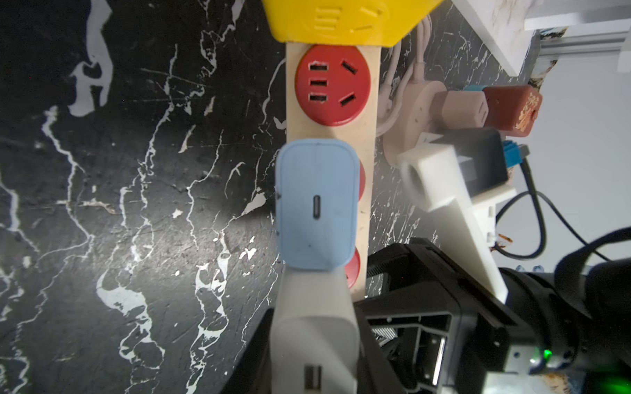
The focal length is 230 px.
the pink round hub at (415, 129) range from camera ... 24.8 centimeters
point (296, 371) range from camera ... 6.7 centimeters
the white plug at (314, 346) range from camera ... 6.7 centimeters
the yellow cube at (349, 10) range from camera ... 7.2 centimeters
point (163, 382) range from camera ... 18.5 centimeters
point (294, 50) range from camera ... 9.8 centimeters
